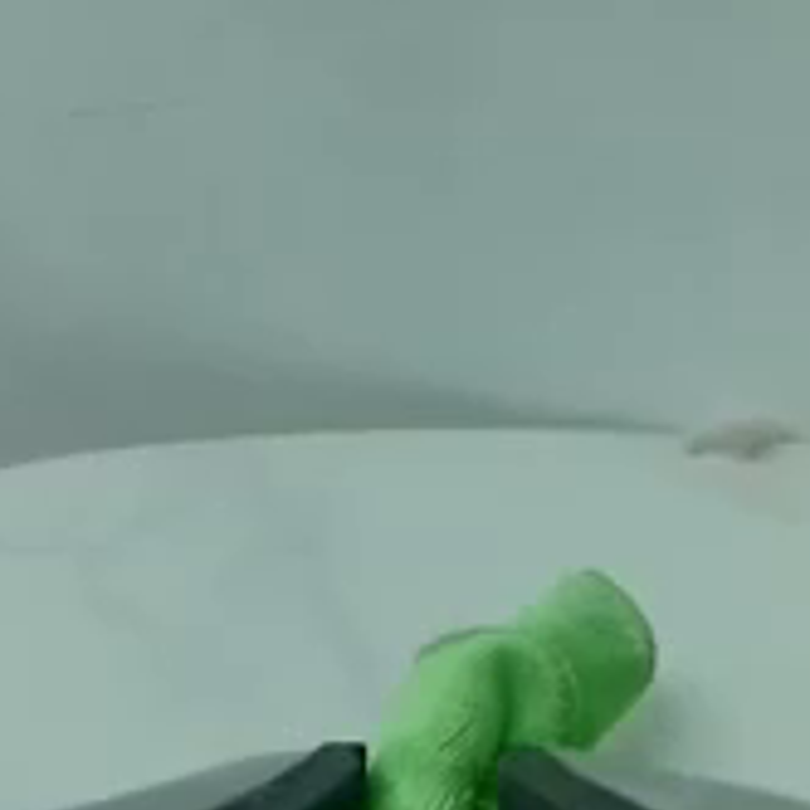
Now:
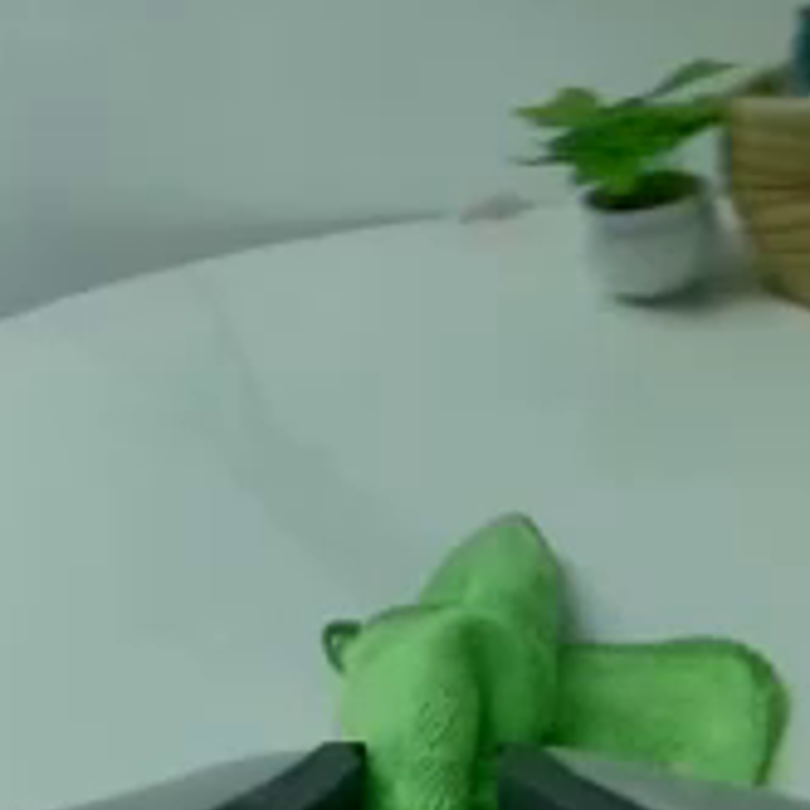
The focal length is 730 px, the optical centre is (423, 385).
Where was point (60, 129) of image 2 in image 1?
[76, 213]
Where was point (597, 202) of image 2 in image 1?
out of view
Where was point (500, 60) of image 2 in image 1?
out of view
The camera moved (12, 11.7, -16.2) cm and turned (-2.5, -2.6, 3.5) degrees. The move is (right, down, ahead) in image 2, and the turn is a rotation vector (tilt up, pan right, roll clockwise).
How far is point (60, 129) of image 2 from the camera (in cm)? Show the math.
In image 1: (76, 213)
Lens distortion: too large to triangulate
Depth ≈ 62.1 cm
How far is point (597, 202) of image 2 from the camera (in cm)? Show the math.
In image 1: out of view, so can't triangulate
Depth ≈ 29.9 cm
